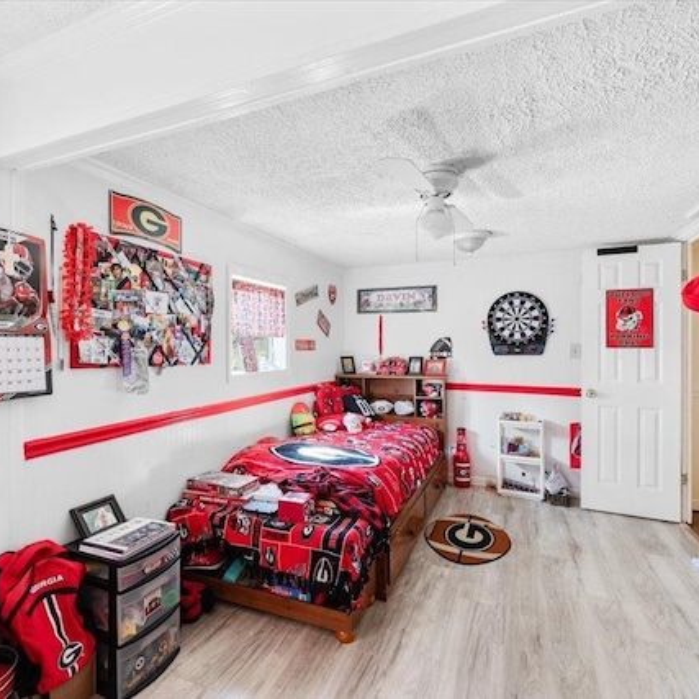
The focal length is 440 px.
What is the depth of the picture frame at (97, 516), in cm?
216.2
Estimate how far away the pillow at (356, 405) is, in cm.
458.8
